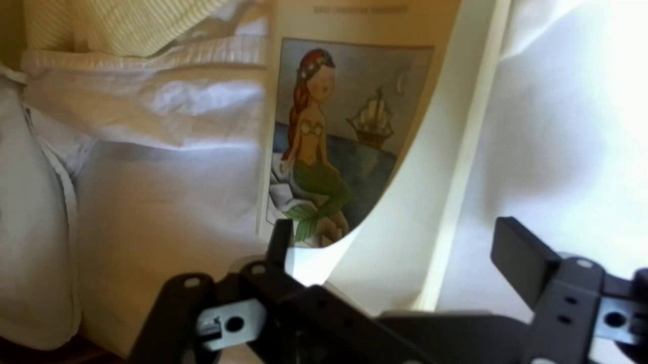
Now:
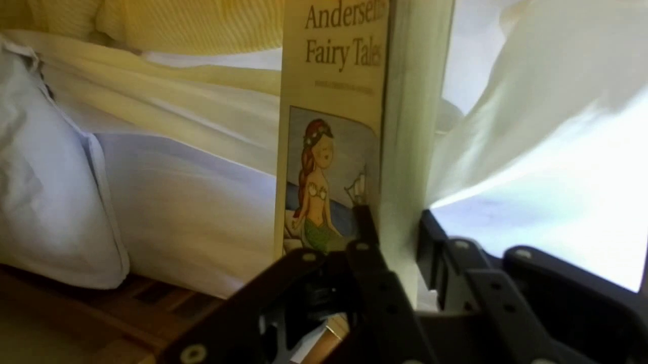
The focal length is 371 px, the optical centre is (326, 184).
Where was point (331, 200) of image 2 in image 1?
moved
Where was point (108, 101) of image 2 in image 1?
[70, 121]
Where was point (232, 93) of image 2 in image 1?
[162, 89]
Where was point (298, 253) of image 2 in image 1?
on the gripper
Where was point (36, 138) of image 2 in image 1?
[8, 164]
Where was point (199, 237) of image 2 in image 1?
[135, 282]
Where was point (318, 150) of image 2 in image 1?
moved
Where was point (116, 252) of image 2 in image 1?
[69, 305]
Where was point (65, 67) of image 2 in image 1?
[42, 92]
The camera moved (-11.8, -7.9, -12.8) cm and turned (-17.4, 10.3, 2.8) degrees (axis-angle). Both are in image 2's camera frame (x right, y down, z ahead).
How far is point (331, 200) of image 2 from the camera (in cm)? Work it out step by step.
Same point in image 1: it moved, so can't triangulate
Depth by eye ~ 18.3 cm
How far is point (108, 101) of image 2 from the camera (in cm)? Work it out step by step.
Same point in image 1: (70, 121)
Lens distortion: small
Without the rotation = (70, 121) rotated by (17.4, -10.3, -2.8) degrees = (-90, -10)
Shift in x = -90 - 108 = -198 px
Pixels from centre = -90 - 326 = -416 px
Depth = (focal length * move right - pixels from centre * move ahead) / shift = (371 * (-11.8) - (-416) * (-12.8)) / (-198) = (-4377.8 - 5324.8) / (-198) = -9702.6 / (-198) = 49.0 cm
